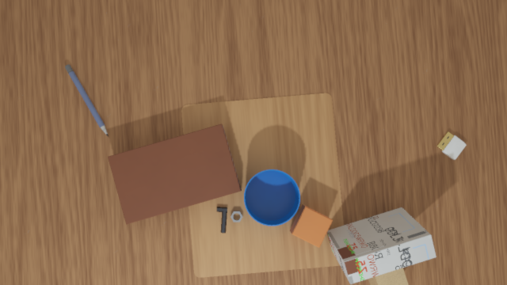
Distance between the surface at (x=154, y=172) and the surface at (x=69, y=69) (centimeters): 21.3
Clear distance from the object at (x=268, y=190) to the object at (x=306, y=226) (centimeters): 1.0
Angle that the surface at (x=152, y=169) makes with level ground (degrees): 0
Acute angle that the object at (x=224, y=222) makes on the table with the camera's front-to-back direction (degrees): 4
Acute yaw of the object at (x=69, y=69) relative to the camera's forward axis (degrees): 30
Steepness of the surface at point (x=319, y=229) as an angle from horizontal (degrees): 0
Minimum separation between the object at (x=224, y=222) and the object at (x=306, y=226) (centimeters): 9.7
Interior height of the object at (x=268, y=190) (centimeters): 5.7
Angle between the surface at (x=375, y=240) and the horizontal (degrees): 74
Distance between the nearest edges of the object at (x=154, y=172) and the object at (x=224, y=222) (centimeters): 1.3
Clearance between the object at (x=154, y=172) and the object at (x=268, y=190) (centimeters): 0.5
